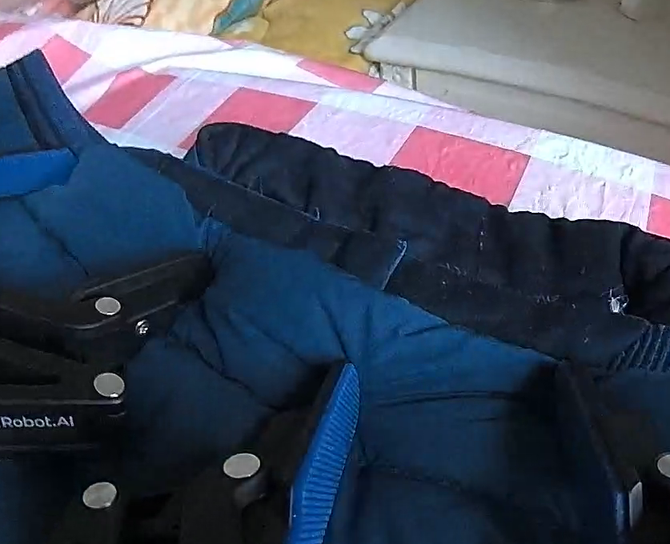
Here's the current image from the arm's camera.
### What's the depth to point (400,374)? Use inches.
approx. 4.9 inches

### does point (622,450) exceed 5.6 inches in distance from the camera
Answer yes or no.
no

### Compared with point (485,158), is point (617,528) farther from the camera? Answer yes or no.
no

